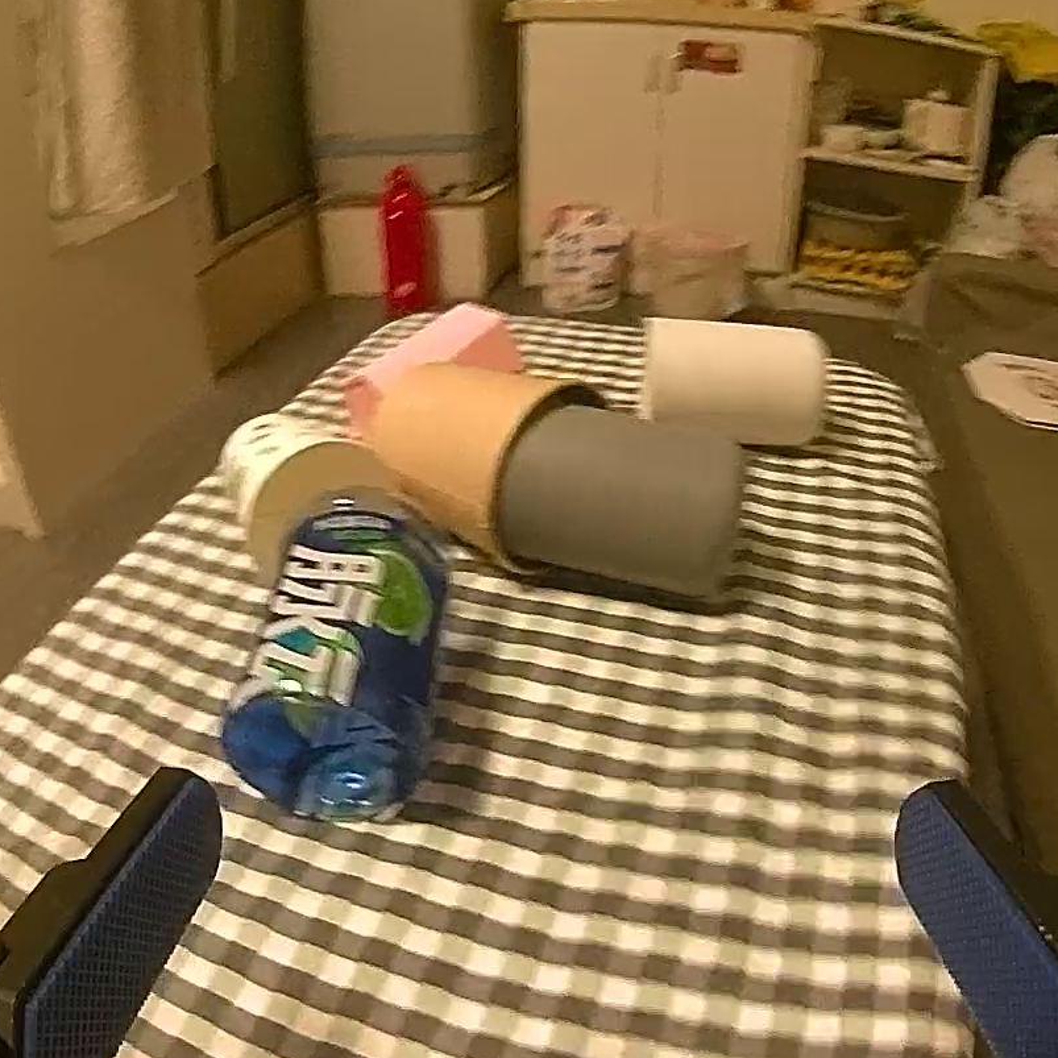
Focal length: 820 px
Which way would a fan aimed from the white cylinder near [712, 374] at the brown paper cup near [448, 428] push the air, right or left as seen by the camera?
A: left B: right
A: left
In the horizontal range covered by the white cylinder near [712, 374] and the brown paper cup near [448, 428], is the white cylinder near [712, 374] at the right or left end?
A: right B: left
A: right
If this photo were converted to a disparity image with closer points shown lighter, which would be lighter, the brown paper cup near [448, 428] or the blue labelled bottle near [332, 702]?
A: the blue labelled bottle B: the brown paper cup
A: the blue labelled bottle
If the two were slid sideways, each keeping its distance from the camera, until they overlapped in the picture, which of the white cylinder near [712, 374] or the blue labelled bottle near [332, 702] would be partly hidden?
A: the white cylinder B: the blue labelled bottle
A: the white cylinder
With a gradient filter shading the upper part of the frame, which of the brown paper cup near [448, 428] or the blue labelled bottle near [332, 702] receives heavier shading?
A: the brown paper cup B: the blue labelled bottle
A: the brown paper cup
